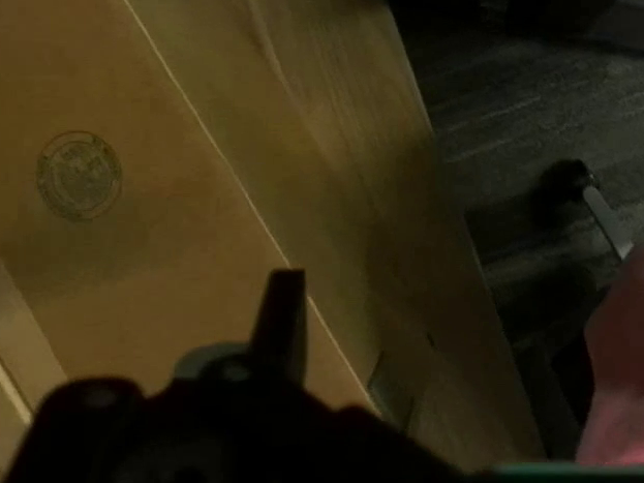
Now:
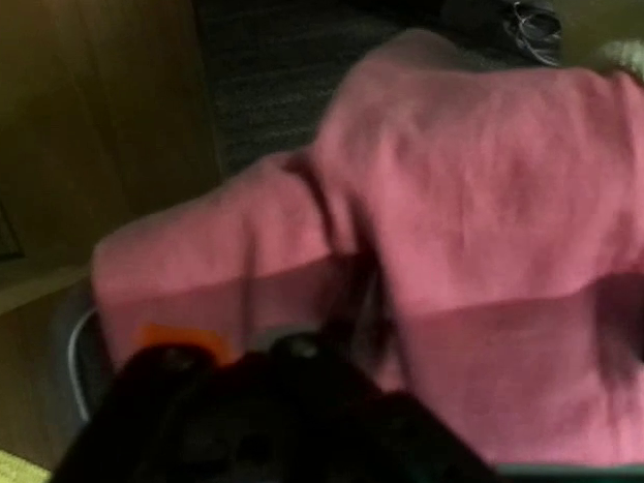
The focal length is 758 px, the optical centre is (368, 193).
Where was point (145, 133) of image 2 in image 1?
[420, 254]
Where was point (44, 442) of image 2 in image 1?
out of view
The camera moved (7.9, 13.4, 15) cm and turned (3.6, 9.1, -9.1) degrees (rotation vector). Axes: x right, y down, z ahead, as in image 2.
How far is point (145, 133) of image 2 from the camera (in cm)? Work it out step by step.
In image 1: (420, 254)
Lens distortion: small
Corrected for the turn = (420, 254) rotated by (-3.6, -9.1, 9.1) degrees = (285, 300)
Shift in y = 300 - 133 = 167 px
Pixels from centre = 300 - 193 = 107 px
Depth = (focal length * move down - pixels from centre * move ahead) / shift = (758 * 13.4 - 107 * 15) / 167 = (10157.2 - 1605) / 167 = 8552.2 / 167 = 51.2 cm
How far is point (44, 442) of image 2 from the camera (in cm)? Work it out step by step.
In image 1: out of view, so can't triangulate
Depth by eye ≈ 50.9 cm
